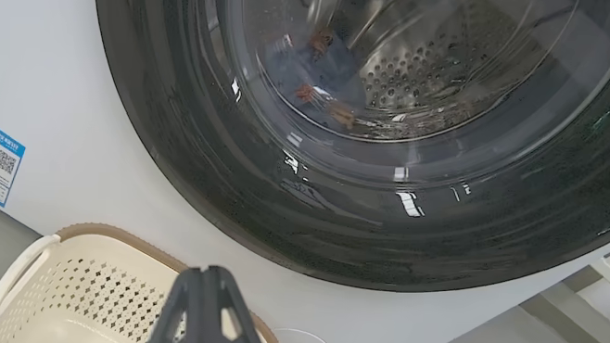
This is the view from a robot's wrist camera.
Please report the distance between the lens and the cream basket @ (43, 339). 44.3 centimetres
Please report the distance between the lens and the light-blue clothes @ (321, 69). 40.4 centimetres
Please report the distance between the lens and the surface at (402, 160). 43.6 centimetres
